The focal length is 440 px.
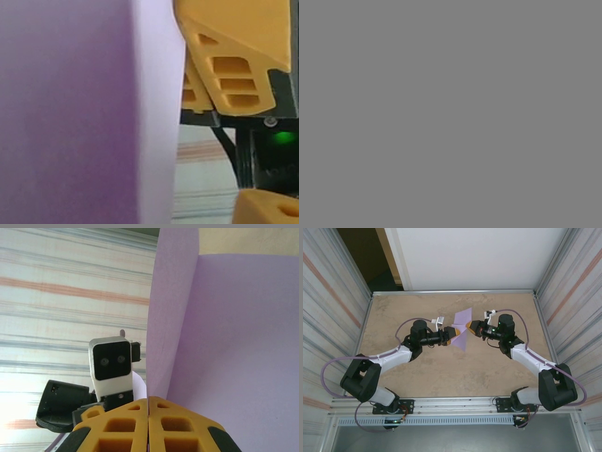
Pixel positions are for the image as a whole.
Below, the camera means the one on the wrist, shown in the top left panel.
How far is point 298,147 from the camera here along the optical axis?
0.268 m

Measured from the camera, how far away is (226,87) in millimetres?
140

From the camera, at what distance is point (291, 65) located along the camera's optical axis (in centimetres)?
12.5

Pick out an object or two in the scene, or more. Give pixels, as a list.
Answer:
- sheet (39,64)

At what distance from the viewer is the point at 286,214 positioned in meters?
0.087

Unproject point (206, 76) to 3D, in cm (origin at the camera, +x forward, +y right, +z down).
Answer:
(13.6, 1.7, -1.1)

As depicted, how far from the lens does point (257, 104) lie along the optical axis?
147 millimetres

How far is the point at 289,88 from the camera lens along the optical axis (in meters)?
0.133

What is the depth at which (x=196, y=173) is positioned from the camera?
756 mm

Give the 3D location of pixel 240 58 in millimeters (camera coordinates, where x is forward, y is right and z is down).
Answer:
(128, 25, -15)

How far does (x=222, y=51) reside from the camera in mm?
122
